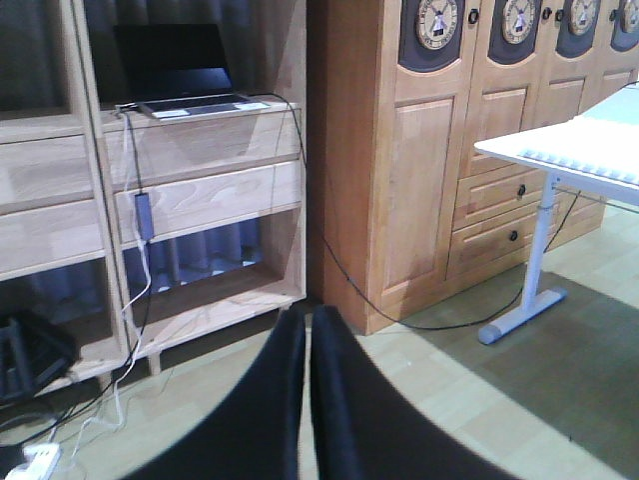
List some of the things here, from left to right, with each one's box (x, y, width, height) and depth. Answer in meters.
1. wooden cabinet: [0, 0, 306, 381]; 1.392 m
2. black laptop: [114, 24, 154, 96]; 1.392 m
3. wooden cabinet: [309, 0, 330, 333]; 1.603 m

